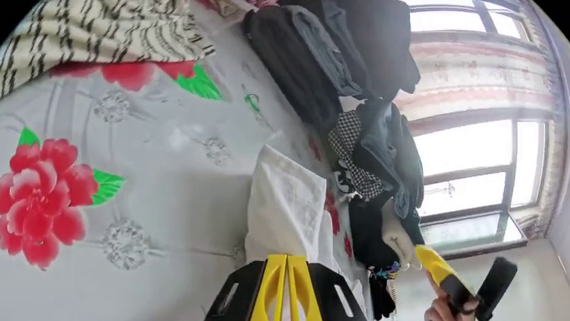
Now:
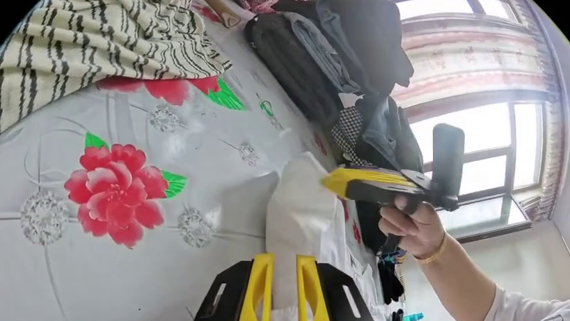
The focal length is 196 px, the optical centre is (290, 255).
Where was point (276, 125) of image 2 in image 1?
[262, 122]
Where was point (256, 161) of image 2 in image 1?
[226, 159]
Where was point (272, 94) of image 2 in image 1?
[262, 88]
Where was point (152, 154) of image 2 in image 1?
[86, 149]
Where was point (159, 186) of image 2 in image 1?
[87, 189]
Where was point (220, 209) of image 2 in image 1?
[166, 219]
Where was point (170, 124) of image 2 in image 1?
[118, 112]
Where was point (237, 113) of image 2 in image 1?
[212, 103]
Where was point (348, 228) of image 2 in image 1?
[337, 241]
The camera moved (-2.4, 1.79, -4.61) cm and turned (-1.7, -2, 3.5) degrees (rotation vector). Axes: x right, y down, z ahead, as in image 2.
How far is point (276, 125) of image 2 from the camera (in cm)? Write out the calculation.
Same point in image 1: (262, 122)
Lens distortion: too large to triangulate
Depth by eye ≈ 30.5 cm
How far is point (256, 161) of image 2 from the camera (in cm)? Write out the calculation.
Same point in image 1: (226, 159)
Lens distortion: too large to triangulate
Depth by eye ≈ 23.6 cm
